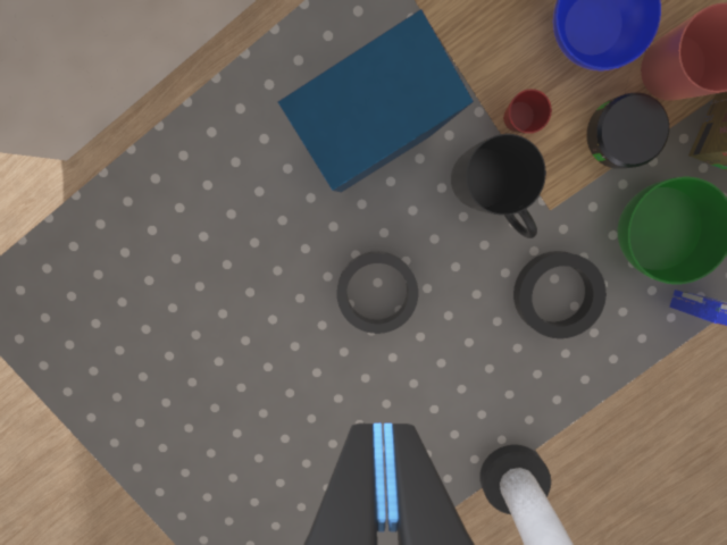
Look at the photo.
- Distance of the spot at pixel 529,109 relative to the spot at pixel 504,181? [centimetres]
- 9 centimeters
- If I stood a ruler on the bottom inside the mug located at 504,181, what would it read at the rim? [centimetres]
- 11 centimeters
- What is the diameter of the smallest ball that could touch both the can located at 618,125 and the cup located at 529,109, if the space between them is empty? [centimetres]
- 6 centimeters
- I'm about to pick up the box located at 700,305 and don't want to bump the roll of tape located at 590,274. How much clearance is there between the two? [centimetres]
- 10 centimeters
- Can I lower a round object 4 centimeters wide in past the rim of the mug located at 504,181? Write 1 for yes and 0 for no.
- 1
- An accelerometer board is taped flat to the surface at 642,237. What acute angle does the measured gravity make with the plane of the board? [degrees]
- 90°
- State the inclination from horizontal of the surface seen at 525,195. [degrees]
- 89°
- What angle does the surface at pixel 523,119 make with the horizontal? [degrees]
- 0°
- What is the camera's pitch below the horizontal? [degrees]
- 81°
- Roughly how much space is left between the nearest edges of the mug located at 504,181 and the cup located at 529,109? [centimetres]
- 2 centimeters
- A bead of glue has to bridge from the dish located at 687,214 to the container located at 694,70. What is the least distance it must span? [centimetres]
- 9 centimeters
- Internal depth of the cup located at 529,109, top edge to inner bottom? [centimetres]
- 4 centimeters
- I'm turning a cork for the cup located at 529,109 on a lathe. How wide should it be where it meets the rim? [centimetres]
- 4 centimeters
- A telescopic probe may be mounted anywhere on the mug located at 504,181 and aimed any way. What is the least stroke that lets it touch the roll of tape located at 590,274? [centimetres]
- 5 centimeters
